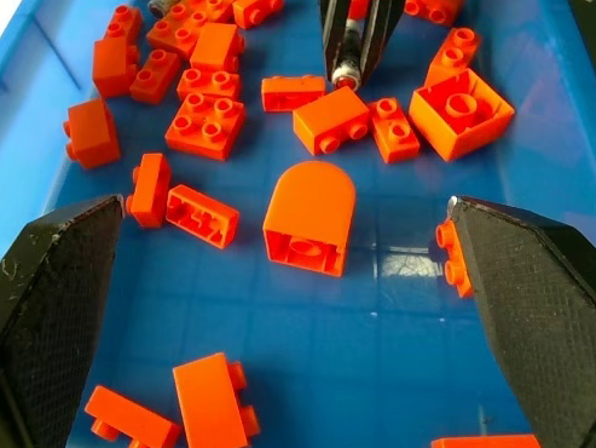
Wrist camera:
Quick one: is the orange brick at pixel column 204, row 127 under 66 mm wide?
Answer:
yes
Tell me the distance from the viewpoint to the orange brick at pixel column 204, row 127.
Answer:
223 mm
